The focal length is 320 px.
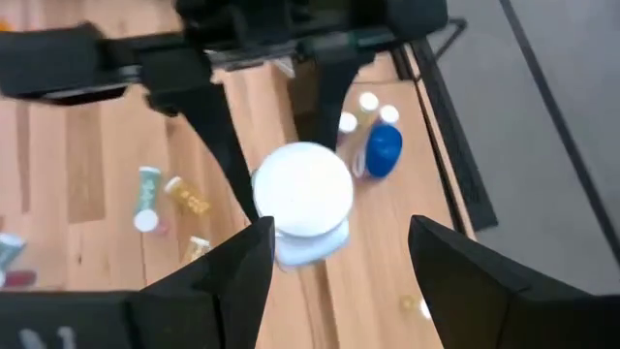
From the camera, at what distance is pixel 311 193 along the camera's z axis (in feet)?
0.404

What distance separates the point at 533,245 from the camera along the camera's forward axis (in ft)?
4.820

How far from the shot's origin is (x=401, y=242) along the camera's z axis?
43.8 centimetres

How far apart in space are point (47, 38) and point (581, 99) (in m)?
2.388

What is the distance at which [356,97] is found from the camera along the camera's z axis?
1.615 ft

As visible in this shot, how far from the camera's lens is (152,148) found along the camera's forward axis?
0.461 metres

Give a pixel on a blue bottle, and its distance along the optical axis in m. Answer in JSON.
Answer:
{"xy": [384, 150], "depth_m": 0.370}

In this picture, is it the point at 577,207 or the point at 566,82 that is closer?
the point at 577,207

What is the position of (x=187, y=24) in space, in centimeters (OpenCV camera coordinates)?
(-5.3, -6.3, 13.1)

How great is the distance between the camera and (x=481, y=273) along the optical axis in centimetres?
6.6

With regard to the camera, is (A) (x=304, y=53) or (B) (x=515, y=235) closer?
(A) (x=304, y=53)

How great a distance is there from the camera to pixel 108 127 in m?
0.459

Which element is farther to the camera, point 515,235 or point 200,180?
point 515,235

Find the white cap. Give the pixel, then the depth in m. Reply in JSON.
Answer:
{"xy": [302, 189], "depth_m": 0.123}

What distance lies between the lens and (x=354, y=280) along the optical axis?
0.412 meters

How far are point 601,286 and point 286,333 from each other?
176.6cm

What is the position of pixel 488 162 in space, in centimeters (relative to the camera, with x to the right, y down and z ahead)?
(87.8, -6.6, 156.0)

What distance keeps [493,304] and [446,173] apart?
0.483 metres

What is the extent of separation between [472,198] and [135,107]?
0.795 m
